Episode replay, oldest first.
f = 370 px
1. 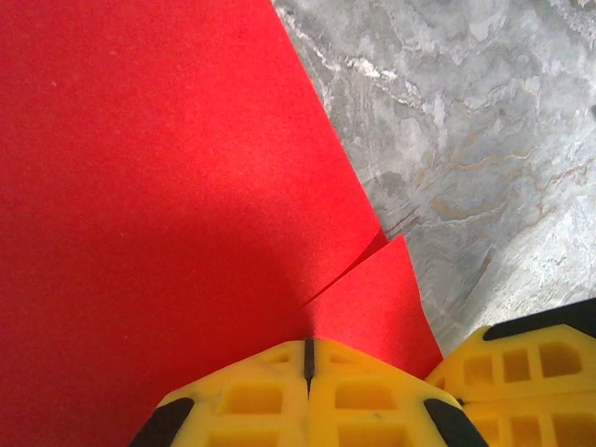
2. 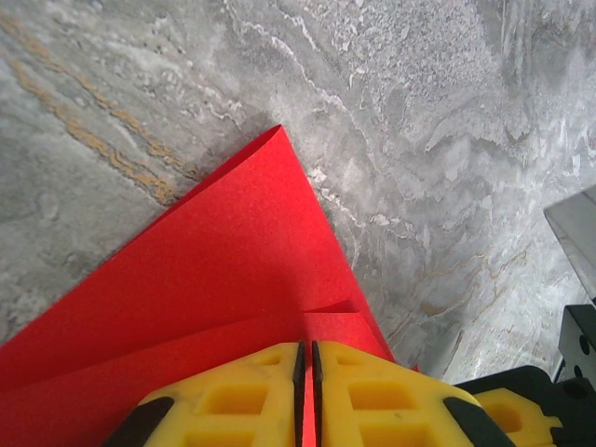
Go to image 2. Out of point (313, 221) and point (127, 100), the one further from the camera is point (313, 221).
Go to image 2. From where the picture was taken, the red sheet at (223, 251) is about 7 centimeters away.
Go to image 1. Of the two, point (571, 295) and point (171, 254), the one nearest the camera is point (171, 254).
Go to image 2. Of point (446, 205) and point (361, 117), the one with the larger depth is point (446, 205).
